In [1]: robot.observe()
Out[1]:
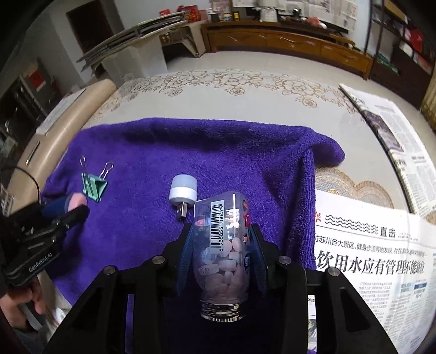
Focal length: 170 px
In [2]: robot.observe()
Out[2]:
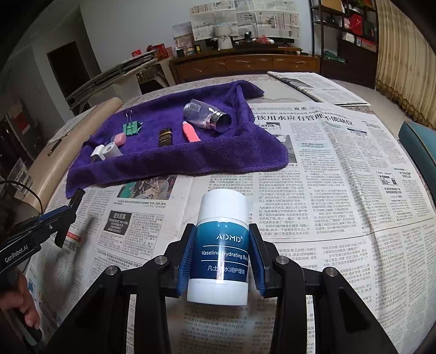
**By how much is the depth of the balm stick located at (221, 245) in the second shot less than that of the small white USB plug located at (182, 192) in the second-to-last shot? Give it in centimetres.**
3.6 cm.

